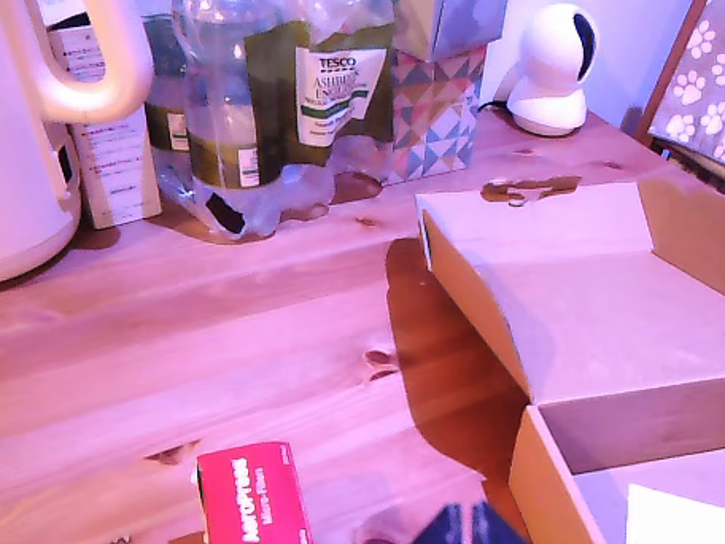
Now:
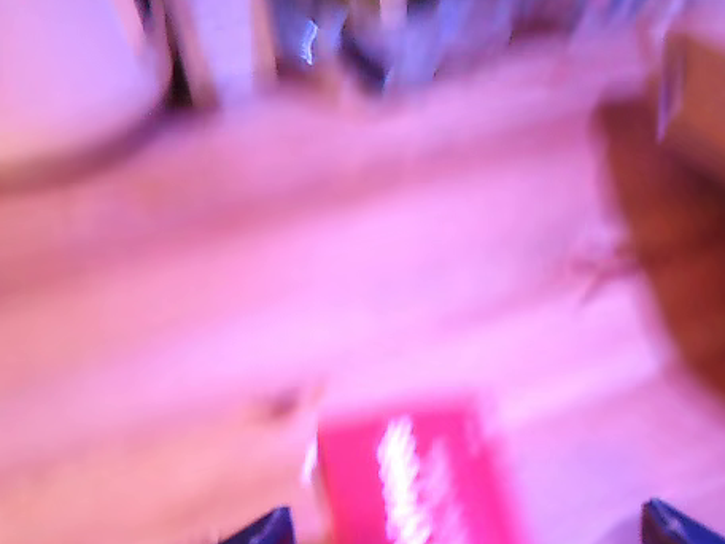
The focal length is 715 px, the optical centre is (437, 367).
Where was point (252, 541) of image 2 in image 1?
on the gripper
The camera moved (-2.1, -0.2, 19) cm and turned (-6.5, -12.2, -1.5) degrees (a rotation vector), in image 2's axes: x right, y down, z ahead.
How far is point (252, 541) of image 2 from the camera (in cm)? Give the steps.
Match in image 1: it moves with the camera, so can't triangulate
Estimated depth ≈ 11.2 cm
